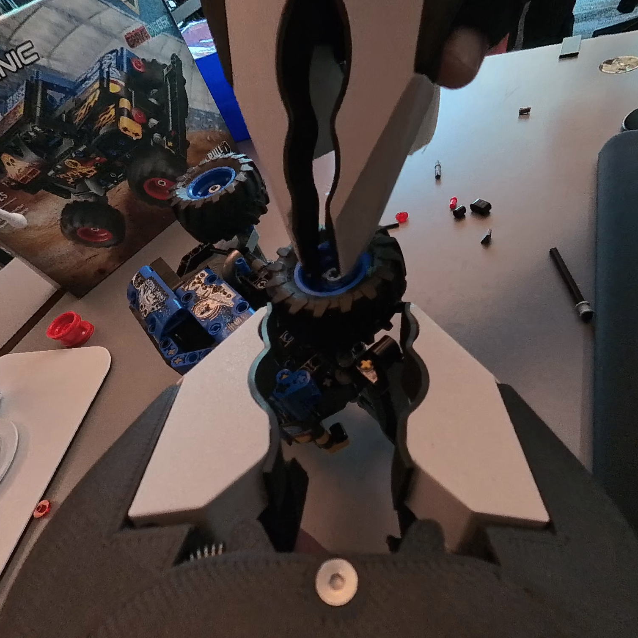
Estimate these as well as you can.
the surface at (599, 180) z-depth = 25.2 cm.
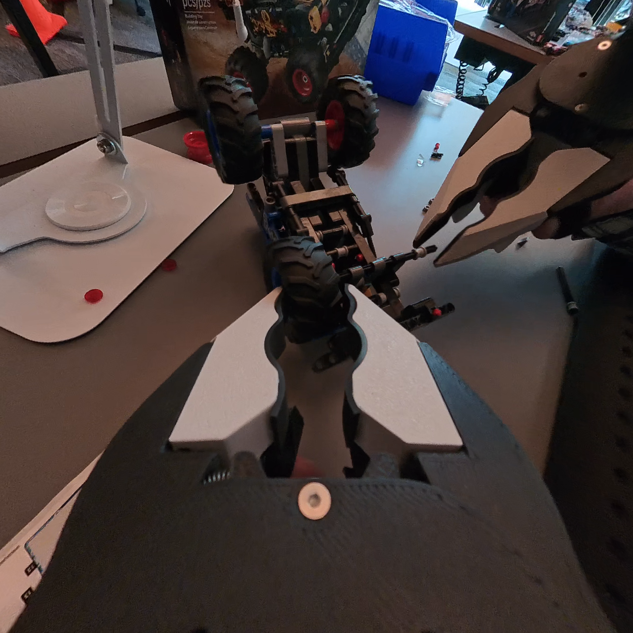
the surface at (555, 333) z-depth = 24.3 cm.
